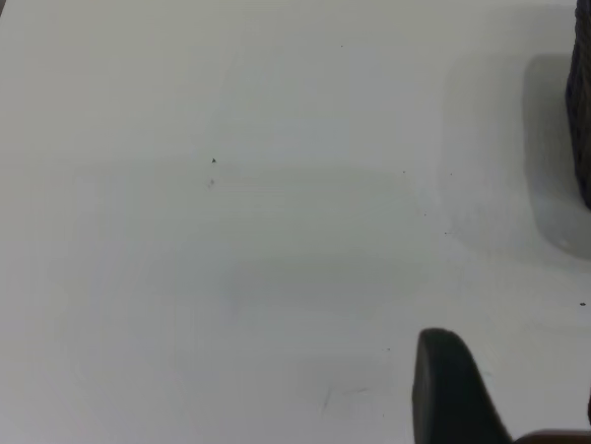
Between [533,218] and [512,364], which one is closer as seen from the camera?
[512,364]

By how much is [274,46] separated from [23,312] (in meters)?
0.307

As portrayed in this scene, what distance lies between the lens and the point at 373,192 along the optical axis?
0.495 m

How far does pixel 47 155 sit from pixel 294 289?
0.233m

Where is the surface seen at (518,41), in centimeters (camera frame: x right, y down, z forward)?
(19.9, -16.2, 56.7)

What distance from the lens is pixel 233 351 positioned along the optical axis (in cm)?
43.6

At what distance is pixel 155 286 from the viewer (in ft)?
1.503

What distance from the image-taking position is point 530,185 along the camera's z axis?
1.633ft

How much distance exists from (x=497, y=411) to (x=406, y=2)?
0.374 metres

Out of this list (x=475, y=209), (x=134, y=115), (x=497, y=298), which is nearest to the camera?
(x=497, y=298)

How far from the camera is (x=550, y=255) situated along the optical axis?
47.0 cm

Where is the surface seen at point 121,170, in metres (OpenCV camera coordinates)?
(-0.141, -0.042, 0.504)

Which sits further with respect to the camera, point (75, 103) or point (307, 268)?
point (75, 103)

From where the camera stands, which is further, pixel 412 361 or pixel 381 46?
pixel 381 46

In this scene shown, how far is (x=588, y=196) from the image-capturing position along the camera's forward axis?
1.558 feet

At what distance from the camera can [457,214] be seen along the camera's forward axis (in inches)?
19.11

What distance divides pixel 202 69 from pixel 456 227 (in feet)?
0.846

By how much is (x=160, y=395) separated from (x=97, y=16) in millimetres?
357

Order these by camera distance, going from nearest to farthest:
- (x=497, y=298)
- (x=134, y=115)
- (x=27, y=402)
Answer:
(x=27, y=402) < (x=497, y=298) < (x=134, y=115)

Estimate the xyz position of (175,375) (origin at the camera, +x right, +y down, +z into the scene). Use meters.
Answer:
(-0.083, 0.106, 0.428)

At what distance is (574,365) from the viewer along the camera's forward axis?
16.98 inches

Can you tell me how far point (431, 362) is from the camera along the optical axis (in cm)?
10.9

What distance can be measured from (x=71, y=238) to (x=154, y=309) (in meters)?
0.090
